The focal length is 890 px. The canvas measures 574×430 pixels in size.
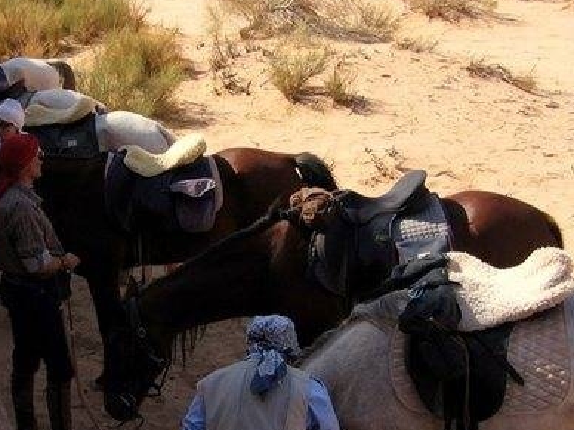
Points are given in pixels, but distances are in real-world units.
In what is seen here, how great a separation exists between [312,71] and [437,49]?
3689 mm

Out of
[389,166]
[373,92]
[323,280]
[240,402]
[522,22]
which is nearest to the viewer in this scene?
[240,402]

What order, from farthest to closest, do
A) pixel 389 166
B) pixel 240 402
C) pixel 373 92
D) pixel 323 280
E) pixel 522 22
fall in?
pixel 522 22 > pixel 373 92 > pixel 389 166 > pixel 323 280 > pixel 240 402

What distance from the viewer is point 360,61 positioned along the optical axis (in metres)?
13.0

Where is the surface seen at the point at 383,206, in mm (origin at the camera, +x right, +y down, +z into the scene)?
(502, -48, 4687)

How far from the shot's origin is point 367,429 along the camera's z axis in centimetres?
362

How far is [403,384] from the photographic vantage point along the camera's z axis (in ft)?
11.8

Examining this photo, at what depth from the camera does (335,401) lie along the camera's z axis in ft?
12.0

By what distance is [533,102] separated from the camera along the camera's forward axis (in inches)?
466

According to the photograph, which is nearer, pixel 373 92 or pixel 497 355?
pixel 497 355

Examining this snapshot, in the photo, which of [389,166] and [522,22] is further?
[522,22]

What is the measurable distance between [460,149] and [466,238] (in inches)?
206

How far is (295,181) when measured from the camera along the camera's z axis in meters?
6.04

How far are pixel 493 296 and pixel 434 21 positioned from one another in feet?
44.9

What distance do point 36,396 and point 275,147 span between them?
531cm

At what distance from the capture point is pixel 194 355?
245 inches

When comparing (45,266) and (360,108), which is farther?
(360,108)

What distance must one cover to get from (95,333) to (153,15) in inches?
470

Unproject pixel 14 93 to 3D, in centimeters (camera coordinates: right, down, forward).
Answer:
(-206, -91, 655)

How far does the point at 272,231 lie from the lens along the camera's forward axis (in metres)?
4.63

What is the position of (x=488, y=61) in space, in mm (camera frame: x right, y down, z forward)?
(3121, -2391, 13968)

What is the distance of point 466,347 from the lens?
141 inches

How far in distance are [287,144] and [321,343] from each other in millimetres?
6584
